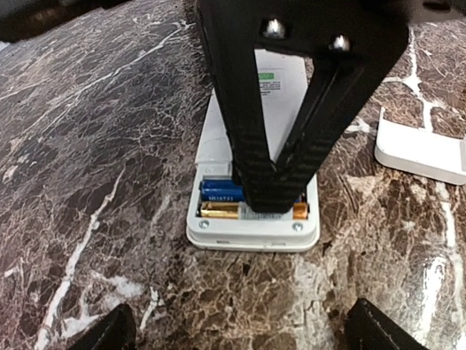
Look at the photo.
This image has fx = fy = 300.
> Could you tell me how far to the left or right the white remote control located at x=252, y=236 is from the fingers? Answer in a sentence.
My estimate is 0.004 m to the right.
> which direction should the robot hand go, and how much, to face the cover located at x=425, y=152 straight on
Answer in a sentence.
That's 0.097 m to the right and 0.033 m up.
> Is the cover located at x=425, y=152 still farther away than 0.2 m along the line the tool tip is pointing?
No
> Based on the hand-eye camera, up or down to aim at the white remote control located at x=252, y=236? Answer in a sentence.
The gripper should go up.
> In this picture, how far from the camera is the white remote control located at x=252, y=236? Tell me briefly.
Looks like 0.111 m.
